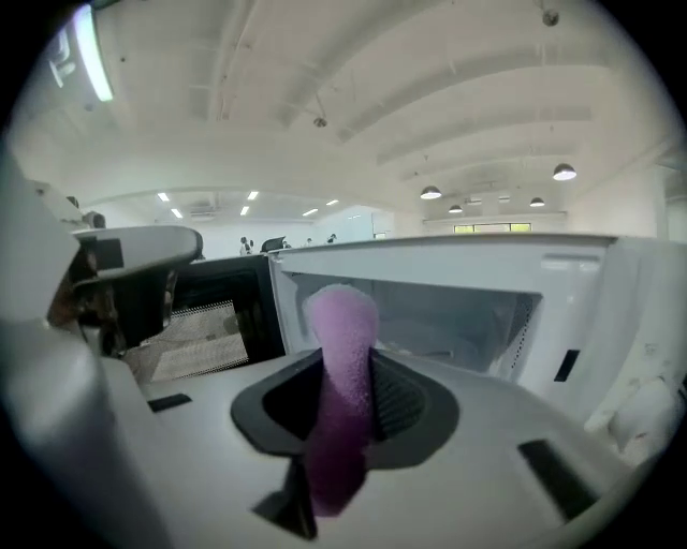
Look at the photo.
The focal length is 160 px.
1. Estimate depth: the spot at pixel (286, 136). I need it in metres. A rough figure will do.
2.8 metres
2. Estimate depth: the spot at pixel (214, 359). I need it in metres. A rough figure will do.
0.2 metres
3. Estimate depth: the spot at pixel (218, 352). I need it in metres. A rough figure will do.
0.2 metres
